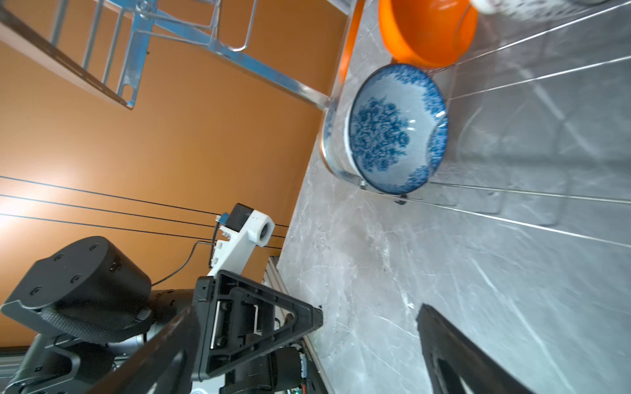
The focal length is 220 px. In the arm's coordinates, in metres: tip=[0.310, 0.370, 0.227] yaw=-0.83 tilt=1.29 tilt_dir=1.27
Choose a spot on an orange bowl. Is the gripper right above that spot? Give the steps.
Orange bowl: at (426, 36)
Spot straight below the gripper: (519, 318)
Offset right in the picture ≈ 0.045 m (as if seen from straight overhead; perspective puts the point's pixel left of the landing spot)
Offset up in the picture ≈ 0.255 m
Picture right, in the arm's axes = (cos(yaw), sin(yaw)) = (cos(-0.83), sin(-0.83)) = (0.675, -0.738)
Picture up, in the arm's axes = (-sin(yaw), cos(yaw)) = (0.738, 0.675)
Move = offset right × picture right + offset up × picture up = 0.045 × (0.675, -0.738) + 0.255 × (0.738, 0.675) = (0.219, 0.139) m
New position = tip + move = (0.310, 0.370) + (0.219, 0.139) = (0.529, 0.509) m
Distance to move = √(0.219² + 0.139²) = 0.259 m
Lined up (within 0.02 m)? 0.259 ≥ 0.02, so no
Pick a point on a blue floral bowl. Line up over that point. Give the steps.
Blue floral bowl: at (395, 136)
Spot straight below the gripper: (519, 318)
Offset right in the picture ≈ -0.027 m
Offset up in the picture ≈ 0.183 m
Picture right, in the arm's axes = (cos(yaw), sin(yaw)) = (cos(-0.83), sin(-0.83)) = (0.675, -0.738)
Picture up, in the arm's axes = (-sin(yaw), cos(yaw)) = (0.738, 0.675)
Move = offset right × picture right + offset up × picture up = -0.027 × (0.675, -0.738) + 0.183 × (0.738, 0.675) = (0.117, 0.143) m
New position = tip + move = (0.310, 0.370) + (0.117, 0.143) = (0.427, 0.513) m
Distance to move = √(0.117² + 0.143²) = 0.185 m
Already lined up (within 0.02 m)? 0.185 ≥ 0.02, so no
